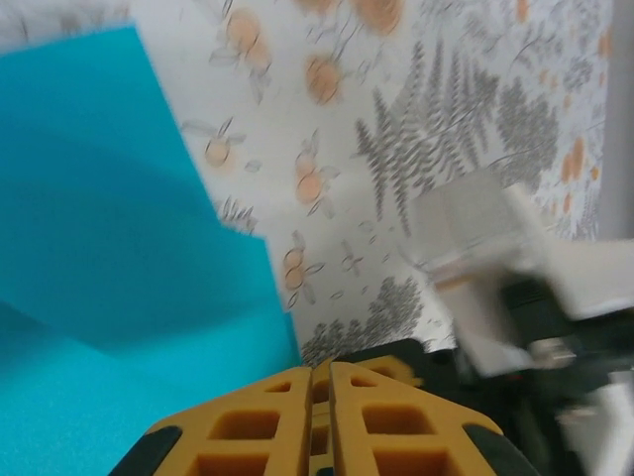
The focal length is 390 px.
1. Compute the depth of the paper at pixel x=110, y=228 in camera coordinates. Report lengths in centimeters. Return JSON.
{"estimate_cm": 10.8}
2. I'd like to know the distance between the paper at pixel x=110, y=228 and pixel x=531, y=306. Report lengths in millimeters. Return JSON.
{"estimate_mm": 105}
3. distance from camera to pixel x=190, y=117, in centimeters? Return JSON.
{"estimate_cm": 12.1}
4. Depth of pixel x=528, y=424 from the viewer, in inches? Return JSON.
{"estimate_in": 4.6}
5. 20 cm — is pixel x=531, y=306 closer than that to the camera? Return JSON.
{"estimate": true}
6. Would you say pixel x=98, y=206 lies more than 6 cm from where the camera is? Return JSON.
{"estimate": true}
